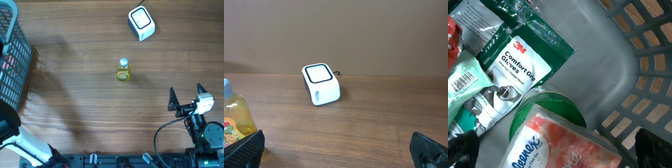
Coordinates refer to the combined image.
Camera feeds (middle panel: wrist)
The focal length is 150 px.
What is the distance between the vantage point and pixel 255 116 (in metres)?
0.421

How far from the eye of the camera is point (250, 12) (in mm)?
582

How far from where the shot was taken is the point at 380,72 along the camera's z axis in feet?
1.994

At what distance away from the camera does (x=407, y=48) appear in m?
0.544

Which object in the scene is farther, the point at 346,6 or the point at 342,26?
the point at 342,26

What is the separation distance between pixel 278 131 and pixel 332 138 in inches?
5.25

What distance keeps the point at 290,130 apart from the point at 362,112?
187 millimetres

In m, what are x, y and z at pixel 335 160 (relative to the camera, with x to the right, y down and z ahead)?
(-0.002, 0.145, 0.285)

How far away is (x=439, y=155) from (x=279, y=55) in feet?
2.187

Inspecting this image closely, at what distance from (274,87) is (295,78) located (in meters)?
0.095

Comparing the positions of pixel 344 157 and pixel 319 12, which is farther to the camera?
pixel 319 12

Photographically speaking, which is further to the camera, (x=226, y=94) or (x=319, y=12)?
(x=319, y=12)

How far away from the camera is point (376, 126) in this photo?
36.0 cm

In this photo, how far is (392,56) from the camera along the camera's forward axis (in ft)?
1.864

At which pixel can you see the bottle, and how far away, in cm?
(231, 116), 24.8 cm

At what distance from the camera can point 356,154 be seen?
295 millimetres

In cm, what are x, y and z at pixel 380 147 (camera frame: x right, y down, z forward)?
(9.1, 13.0, 30.6)

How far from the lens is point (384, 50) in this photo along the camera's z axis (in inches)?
22.11
